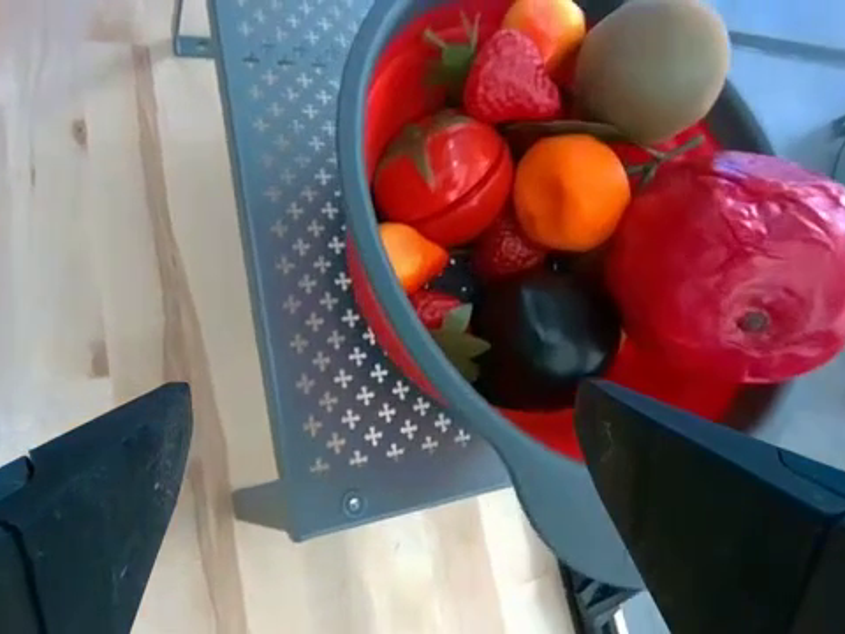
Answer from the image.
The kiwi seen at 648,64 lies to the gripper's right.
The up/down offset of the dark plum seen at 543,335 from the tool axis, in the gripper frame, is 0.022 m down.
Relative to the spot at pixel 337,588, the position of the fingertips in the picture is higher.
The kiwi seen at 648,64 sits 0.194 m from the camera.
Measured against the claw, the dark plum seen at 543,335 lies right.
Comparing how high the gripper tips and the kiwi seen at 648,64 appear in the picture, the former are lower.
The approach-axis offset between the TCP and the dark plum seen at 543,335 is 0.091 m.
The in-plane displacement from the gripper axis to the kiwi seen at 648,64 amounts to 0.093 m right and 0.067 m up.
